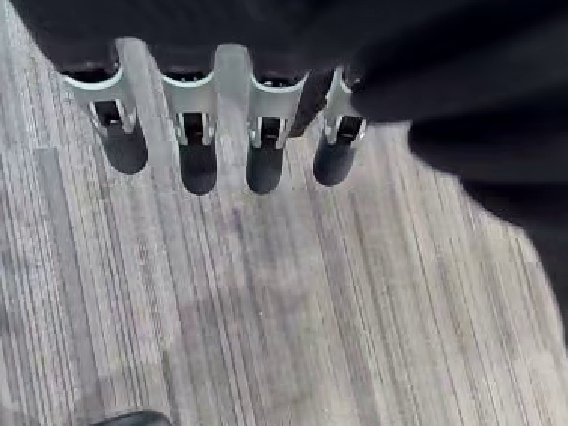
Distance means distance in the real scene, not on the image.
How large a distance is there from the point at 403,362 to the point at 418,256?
0.15 m

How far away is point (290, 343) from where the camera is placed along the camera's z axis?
606 mm

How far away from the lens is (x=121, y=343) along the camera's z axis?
54.2cm

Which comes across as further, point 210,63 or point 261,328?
point 261,328

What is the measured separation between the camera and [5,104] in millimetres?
581

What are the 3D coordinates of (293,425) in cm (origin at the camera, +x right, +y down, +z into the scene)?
(1.3, 27.5, 58.1)

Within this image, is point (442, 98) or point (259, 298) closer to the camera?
point (442, 98)

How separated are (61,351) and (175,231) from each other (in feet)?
0.67

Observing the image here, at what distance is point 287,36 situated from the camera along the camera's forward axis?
0.273ft

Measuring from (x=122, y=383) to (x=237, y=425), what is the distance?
0.15 metres

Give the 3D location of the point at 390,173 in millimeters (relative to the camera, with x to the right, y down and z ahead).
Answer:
(152, -53, 724)

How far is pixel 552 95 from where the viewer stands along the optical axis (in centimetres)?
8.0

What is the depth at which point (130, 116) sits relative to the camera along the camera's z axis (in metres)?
0.15

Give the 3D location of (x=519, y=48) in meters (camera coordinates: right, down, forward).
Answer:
(0.033, -0.023, 0.076)

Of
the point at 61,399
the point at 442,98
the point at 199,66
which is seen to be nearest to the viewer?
the point at 442,98

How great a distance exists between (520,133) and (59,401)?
1.856 feet

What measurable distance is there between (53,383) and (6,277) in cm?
13.9

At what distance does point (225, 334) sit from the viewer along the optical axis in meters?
0.58

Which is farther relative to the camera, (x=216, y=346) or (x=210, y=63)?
(x=216, y=346)

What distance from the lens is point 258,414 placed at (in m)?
0.57

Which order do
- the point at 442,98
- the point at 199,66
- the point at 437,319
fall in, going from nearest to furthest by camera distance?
the point at 442,98 < the point at 199,66 < the point at 437,319

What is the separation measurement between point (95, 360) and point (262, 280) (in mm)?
235

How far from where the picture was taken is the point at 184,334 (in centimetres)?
56.7
